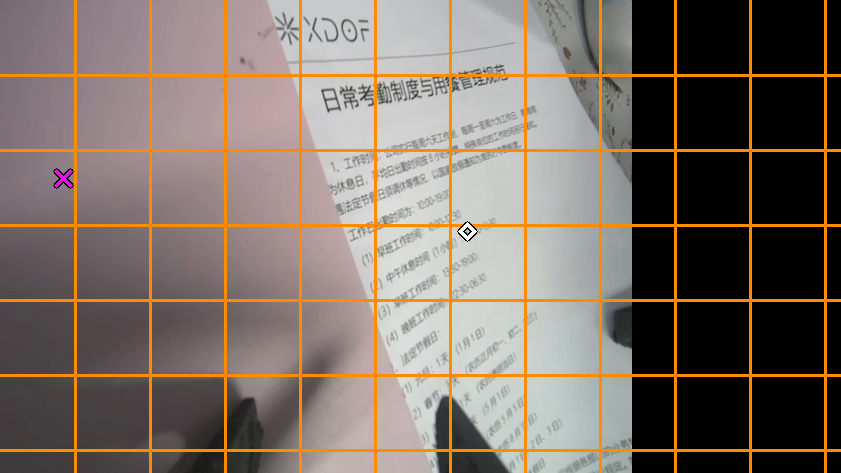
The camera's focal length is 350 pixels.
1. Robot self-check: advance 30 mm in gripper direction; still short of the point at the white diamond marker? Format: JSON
{"answer": true}
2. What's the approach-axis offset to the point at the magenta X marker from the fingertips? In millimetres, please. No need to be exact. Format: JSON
{"answer_mm": 13}
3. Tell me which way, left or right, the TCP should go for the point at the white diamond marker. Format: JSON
{"answer": "right"}
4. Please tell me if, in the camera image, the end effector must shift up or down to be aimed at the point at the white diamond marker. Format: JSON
{"answer": "up"}
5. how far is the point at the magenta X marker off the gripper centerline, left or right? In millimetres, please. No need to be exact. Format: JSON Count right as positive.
{"right_mm": -62}
